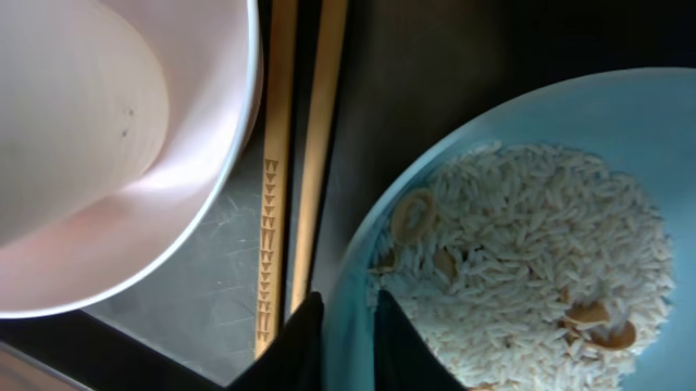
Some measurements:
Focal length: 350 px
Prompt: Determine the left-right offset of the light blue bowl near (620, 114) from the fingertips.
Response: right 71 mm

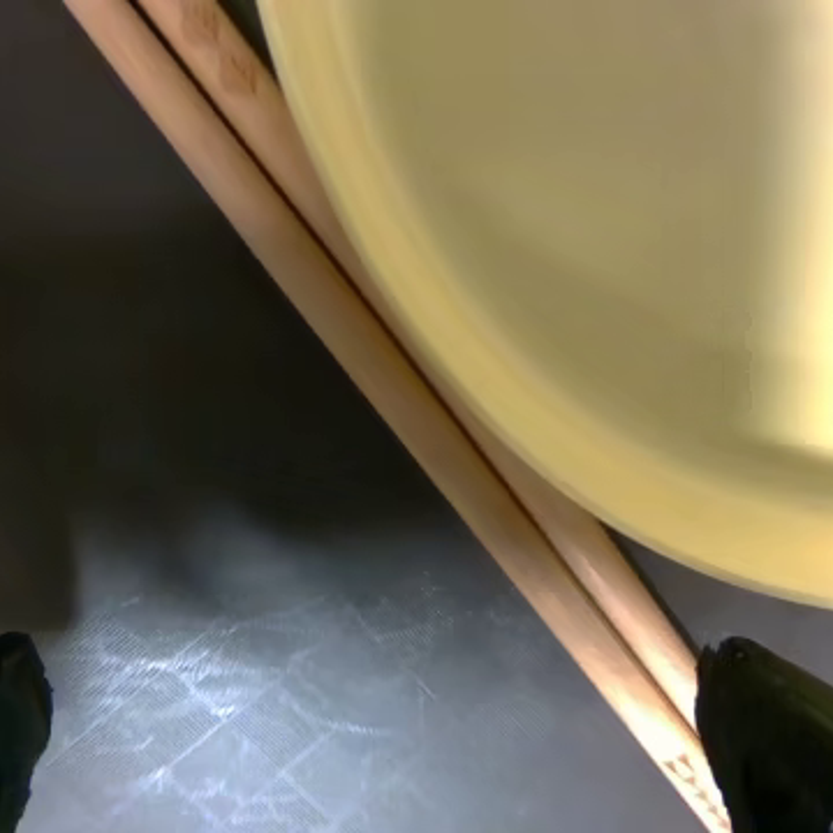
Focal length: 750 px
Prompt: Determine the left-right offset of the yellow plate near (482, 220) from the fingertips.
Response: right 17 mm

